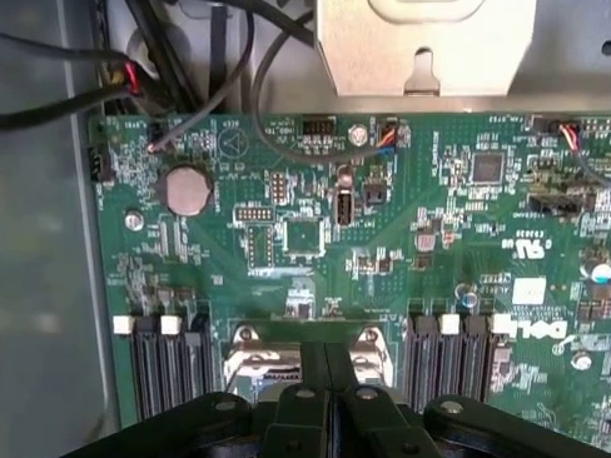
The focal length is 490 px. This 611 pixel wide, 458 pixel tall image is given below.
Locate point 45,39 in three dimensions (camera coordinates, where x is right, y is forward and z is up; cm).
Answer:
(-9.2, 16.8, 6.7)

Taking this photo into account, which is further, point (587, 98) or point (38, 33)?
point (587, 98)

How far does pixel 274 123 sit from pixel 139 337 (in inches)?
4.37

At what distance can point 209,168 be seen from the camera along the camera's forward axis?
201mm

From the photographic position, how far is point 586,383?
226 millimetres

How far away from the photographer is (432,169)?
20.0 cm

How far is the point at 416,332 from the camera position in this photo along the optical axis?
0.199 metres

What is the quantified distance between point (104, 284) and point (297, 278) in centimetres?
8.6

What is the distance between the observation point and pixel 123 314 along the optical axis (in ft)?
0.718

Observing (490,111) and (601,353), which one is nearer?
(490,111)

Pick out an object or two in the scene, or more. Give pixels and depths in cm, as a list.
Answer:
- metal bracket [428,1]: 10.7 cm

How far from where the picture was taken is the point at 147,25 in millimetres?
189

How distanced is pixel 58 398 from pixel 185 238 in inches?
3.09

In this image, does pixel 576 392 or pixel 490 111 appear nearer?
pixel 490 111

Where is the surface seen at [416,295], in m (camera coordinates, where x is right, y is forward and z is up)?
(0.047, 0.215, -0.029)

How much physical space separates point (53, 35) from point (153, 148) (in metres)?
0.056

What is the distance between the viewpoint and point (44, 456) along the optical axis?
17.3cm

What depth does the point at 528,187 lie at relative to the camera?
7.92 inches
